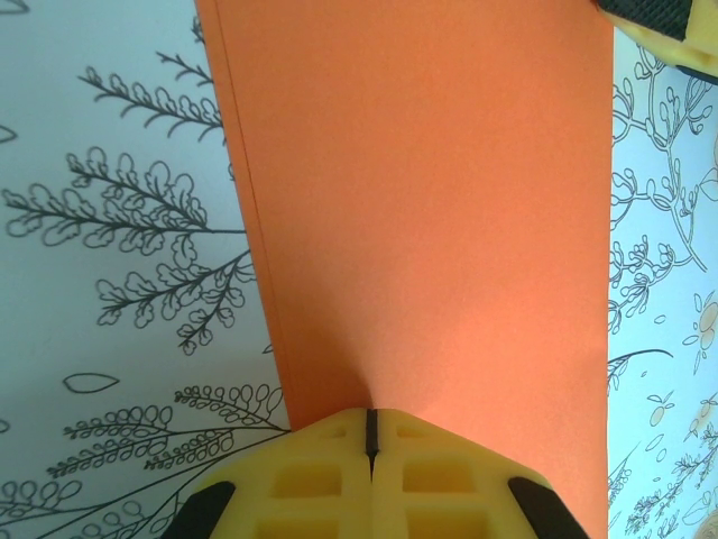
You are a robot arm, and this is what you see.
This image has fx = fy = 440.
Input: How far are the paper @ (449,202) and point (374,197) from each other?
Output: around 1.9 cm
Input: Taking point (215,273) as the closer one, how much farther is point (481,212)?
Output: around 2.7 cm
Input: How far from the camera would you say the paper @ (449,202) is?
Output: around 9.3 cm
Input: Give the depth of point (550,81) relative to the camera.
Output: around 9.9 cm
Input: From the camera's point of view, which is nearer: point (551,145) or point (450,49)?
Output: point (450,49)
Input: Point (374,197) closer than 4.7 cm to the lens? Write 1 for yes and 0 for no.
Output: 0
